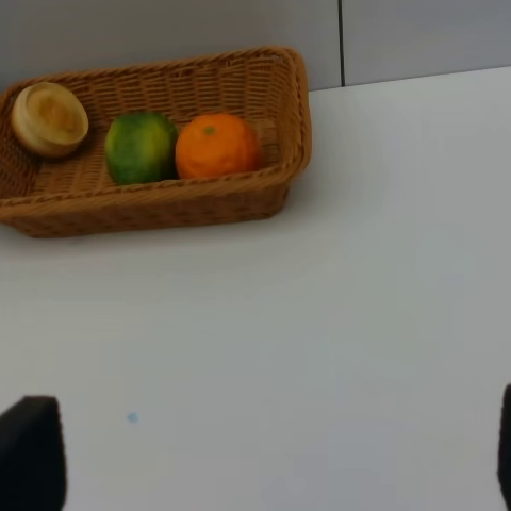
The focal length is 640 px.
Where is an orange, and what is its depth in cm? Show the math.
Pixel: (218, 144)
Endpoints: (176, 148), (256, 141)
Span in the image = sqrt((256 - 176)**2 + (148 - 141)**2) = 80 px
True span ~ 6.8 cm
Depth = focal length * true span / span in the image = 640 * 6.8 / 80 = 54.4 cm
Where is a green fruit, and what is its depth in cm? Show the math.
Pixel: (139, 138)
Endpoints: (105, 149), (174, 149)
Span in the image = 174 - 105 = 69 px
True span ~ 5.8 cm
Depth = focal length * true span / span in the image = 640 * 5.8 / 69 = 53.8 cm
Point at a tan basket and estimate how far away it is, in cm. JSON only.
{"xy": [43, 197], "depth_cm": 51.4}
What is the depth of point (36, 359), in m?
0.487
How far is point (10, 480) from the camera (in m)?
0.106
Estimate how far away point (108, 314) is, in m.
0.508
